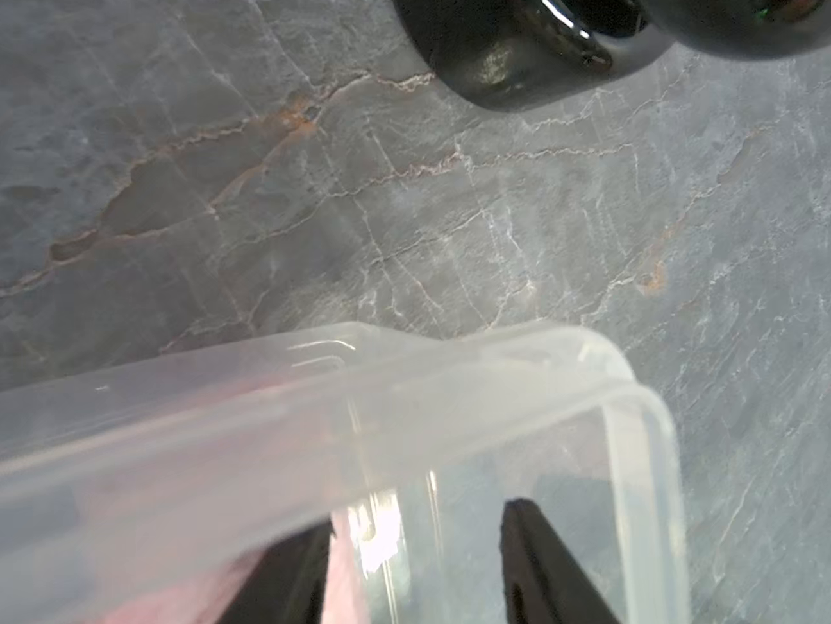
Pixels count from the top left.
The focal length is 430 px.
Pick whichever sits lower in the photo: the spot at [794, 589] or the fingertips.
The spot at [794, 589].
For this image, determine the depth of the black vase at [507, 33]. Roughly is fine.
About 114 mm.
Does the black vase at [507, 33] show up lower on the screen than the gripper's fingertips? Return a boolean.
False.
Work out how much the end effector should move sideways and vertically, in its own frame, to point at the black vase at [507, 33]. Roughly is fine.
Right: 27 mm; up: 91 mm.
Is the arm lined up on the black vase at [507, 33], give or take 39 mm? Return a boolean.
False
